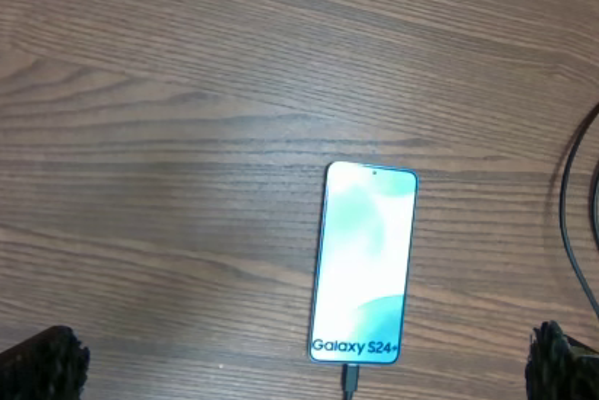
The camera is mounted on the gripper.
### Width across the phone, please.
0.074 m

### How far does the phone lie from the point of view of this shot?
0.376 m

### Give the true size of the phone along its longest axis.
0.157 m

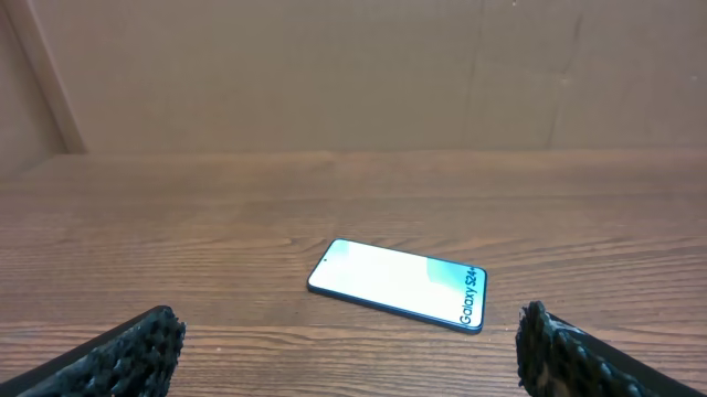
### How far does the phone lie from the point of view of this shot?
0.322 m

